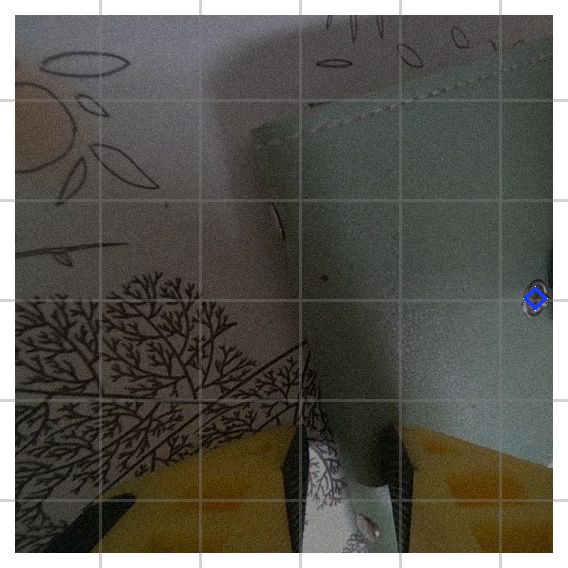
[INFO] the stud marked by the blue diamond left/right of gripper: right
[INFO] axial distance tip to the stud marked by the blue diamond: 2cm
